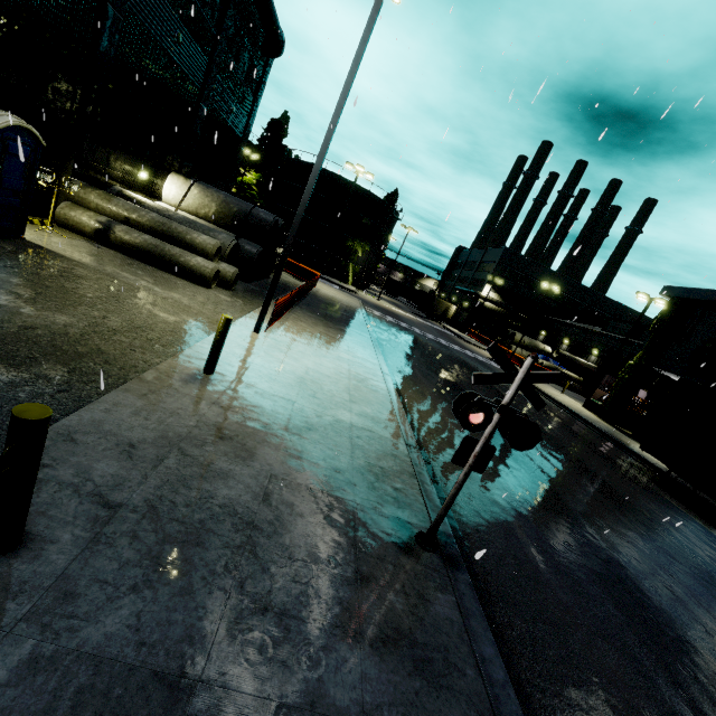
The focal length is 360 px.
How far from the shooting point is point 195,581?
3104mm

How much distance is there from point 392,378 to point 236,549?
9934 mm

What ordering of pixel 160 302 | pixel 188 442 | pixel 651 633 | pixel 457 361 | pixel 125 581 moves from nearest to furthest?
pixel 125 581 < pixel 188 442 < pixel 651 633 < pixel 160 302 < pixel 457 361

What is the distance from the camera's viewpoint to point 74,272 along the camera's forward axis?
9.35 m

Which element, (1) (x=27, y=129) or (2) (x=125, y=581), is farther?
(1) (x=27, y=129)

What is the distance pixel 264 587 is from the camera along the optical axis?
10.9 ft

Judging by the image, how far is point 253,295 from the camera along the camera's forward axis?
16.2 m

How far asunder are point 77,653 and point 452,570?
3.85 meters

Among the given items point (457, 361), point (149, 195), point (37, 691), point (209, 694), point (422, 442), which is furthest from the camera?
point (457, 361)

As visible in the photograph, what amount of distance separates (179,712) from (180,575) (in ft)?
3.20

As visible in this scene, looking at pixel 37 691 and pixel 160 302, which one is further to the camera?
pixel 160 302

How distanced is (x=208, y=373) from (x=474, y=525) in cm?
561

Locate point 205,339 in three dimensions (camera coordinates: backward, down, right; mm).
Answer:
(-8422, -434, -3592)

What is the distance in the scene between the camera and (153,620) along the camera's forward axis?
106 inches

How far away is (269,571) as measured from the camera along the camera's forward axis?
3492mm

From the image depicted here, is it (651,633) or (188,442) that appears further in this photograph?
(651,633)

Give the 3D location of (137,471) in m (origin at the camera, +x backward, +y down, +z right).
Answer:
(-3.95, 1.25, -2.44)

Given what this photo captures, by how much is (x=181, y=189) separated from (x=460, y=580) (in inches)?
806

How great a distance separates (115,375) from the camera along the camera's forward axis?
5.77 metres

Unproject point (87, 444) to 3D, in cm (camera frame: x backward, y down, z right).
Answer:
(-401, 97, -302)

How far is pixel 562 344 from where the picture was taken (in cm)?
5000

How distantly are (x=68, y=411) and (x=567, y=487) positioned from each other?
11740 millimetres

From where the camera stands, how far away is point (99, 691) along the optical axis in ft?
7.29
